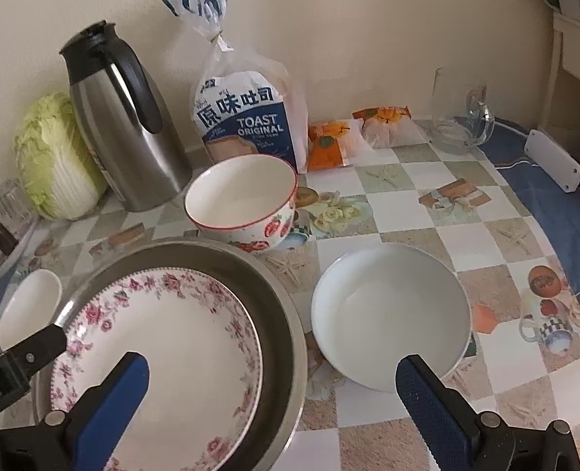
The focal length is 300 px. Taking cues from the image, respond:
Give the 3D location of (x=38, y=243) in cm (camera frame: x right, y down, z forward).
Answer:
(-45.4, -0.1, 39.8)

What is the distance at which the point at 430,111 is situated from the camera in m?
0.47

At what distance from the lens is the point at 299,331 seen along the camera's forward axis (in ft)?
0.60

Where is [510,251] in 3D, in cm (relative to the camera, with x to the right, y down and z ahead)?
(24.5, 1.0, 26.2)

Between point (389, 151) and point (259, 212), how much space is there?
0.706 feet

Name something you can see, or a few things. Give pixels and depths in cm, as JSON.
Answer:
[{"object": "round table", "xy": [522, 197], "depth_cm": 31.2}]

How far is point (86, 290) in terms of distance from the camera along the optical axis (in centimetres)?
22.9

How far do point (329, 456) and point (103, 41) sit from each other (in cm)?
47.4

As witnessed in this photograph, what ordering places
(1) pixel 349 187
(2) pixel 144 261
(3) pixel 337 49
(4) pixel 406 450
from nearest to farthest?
(4) pixel 406 450 → (2) pixel 144 261 → (1) pixel 349 187 → (3) pixel 337 49

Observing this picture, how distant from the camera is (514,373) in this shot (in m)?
0.18

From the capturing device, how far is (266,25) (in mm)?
370

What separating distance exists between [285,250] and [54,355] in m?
0.23

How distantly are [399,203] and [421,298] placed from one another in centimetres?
14.9

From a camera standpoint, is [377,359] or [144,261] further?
[144,261]

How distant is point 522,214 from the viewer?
293 millimetres

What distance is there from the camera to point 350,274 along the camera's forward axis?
0.736ft

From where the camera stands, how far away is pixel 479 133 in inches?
13.62

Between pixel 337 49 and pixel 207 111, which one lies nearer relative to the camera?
pixel 207 111
